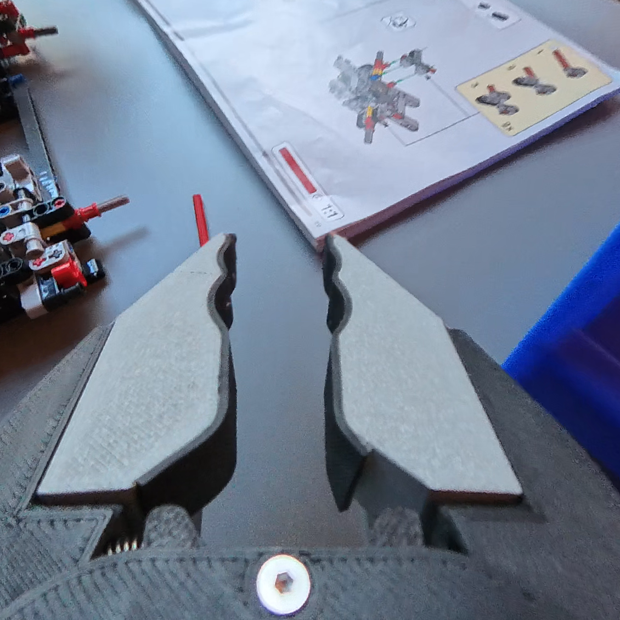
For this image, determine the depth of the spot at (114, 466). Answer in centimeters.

Estimated at 6.6 cm.

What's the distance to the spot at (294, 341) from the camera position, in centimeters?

It's 18.9 cm away.

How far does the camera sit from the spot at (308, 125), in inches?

I'd estimate 9.2 in.

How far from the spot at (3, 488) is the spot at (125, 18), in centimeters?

Roughly 33.5 cm in a straight line.

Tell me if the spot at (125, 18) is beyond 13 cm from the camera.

Yes

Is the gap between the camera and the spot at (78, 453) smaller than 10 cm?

Yes

